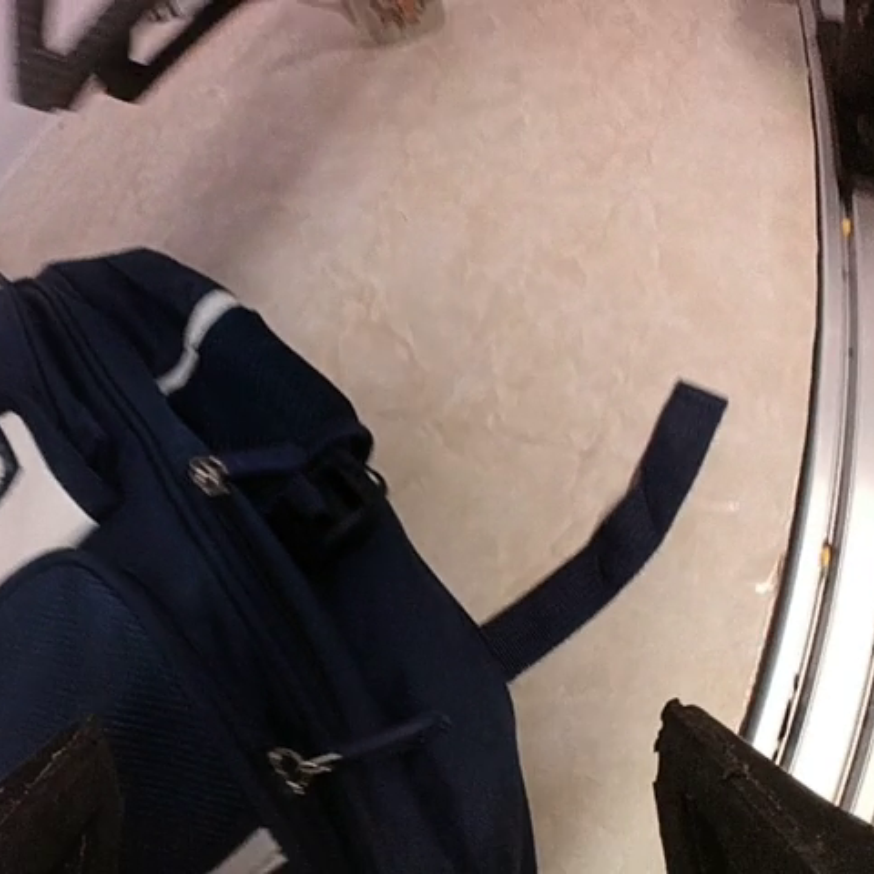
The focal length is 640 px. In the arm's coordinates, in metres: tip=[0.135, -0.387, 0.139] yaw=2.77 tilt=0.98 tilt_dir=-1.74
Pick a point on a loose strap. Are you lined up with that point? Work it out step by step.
Loose strap: at (614, 548)
Going straight down, the gripper lands at: (497, 751)
Error right in the image ≈ 0.051 m
Error up in the image ≈ 0.071 m
Image right, in the arm's axes = (cos(yaw), sin(yaw)) = (cos(2.77), sin(2.77)) = (-0.932, 0.363)
Image up, in the arm's axes = (-sin(yaw), cos(yaw)) = (-0.363, -0.932)
Move = error right · image right + error up · image up = 0.051 · (-0.932, 0.363) + 0.071 · (-0.363, -0.932) = (-0.073, -0.048) m
New position = tip + move = (0.135, -0.387) + (-0.073, -0.048) = (0.062, -0.435) m
Length of the move = √((-0.073)² + (-0.048)²) = 0.087 m
Lined up (within 0.02 m)? 0.087 ≥ 0.02, so no
